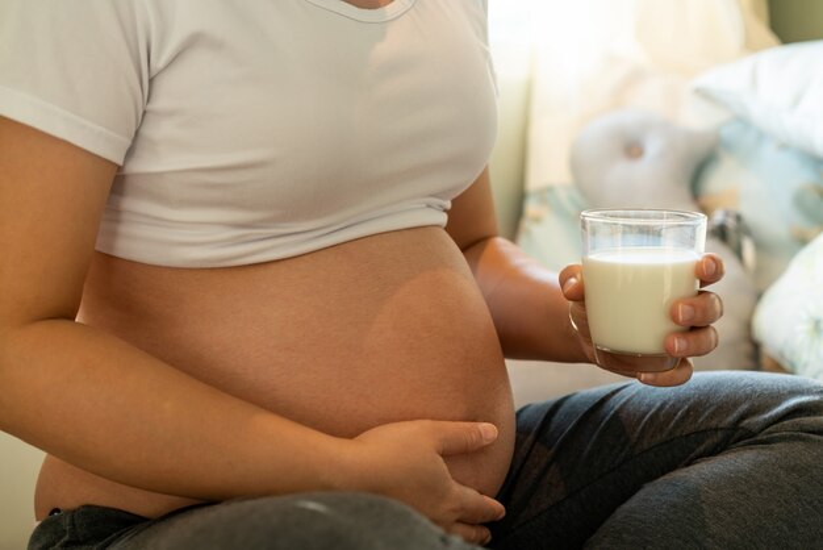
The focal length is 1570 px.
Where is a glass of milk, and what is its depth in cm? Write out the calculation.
Position in the image: (638, 280)
Endpoints: (623, 370), (650, 209)
Apparent size = √((650 − 623)² + (370 − 209)²) = 163 px
Real size ≈ 9.8 cm
Distance from the camera = focal length × real size / apparent size = 1570 × 9.8 / 163 = 94.4 cm
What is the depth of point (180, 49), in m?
0.908
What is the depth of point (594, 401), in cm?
110.1
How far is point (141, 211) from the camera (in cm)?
93.4
